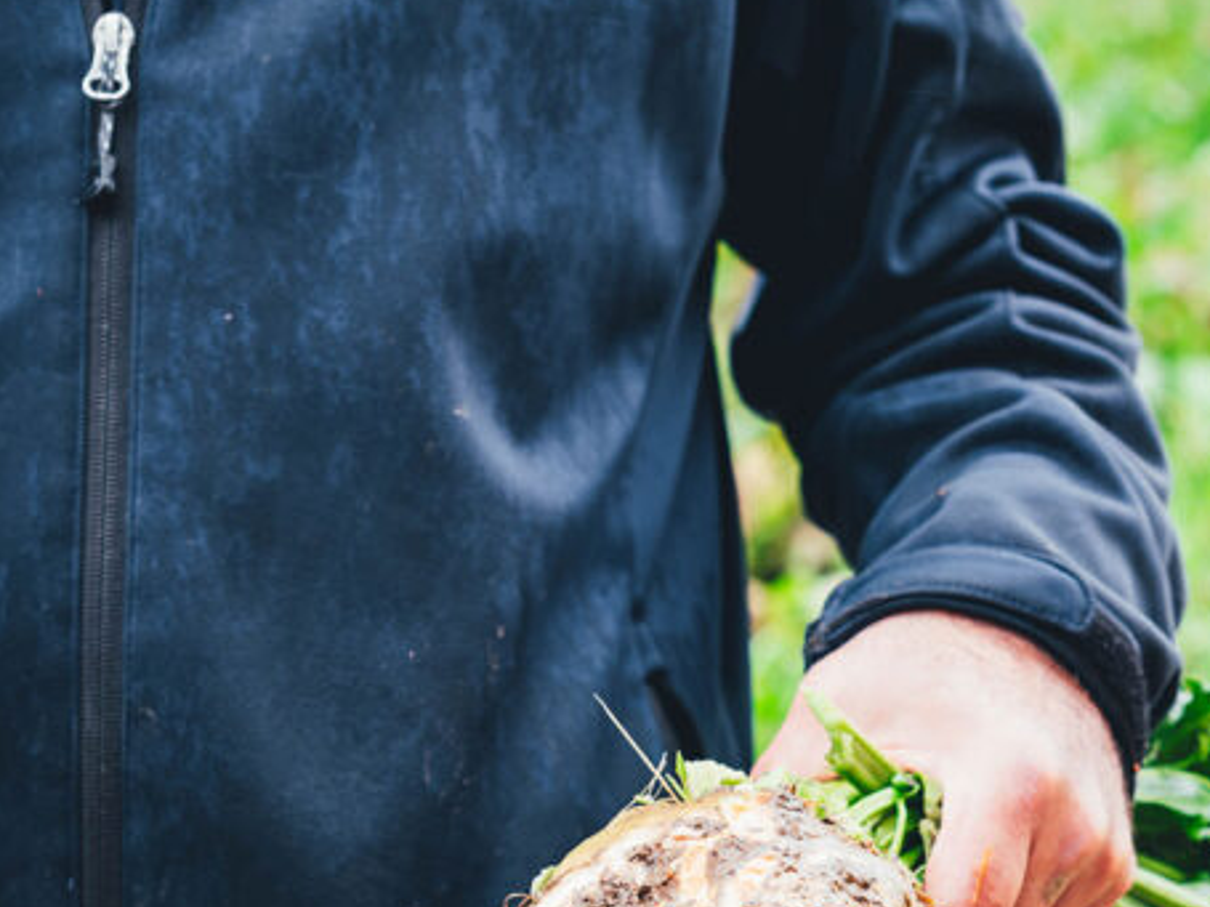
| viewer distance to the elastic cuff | 1.063 m |
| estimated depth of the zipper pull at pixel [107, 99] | 1.050 m |
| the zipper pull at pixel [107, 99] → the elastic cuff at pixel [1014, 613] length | 0.338 m |
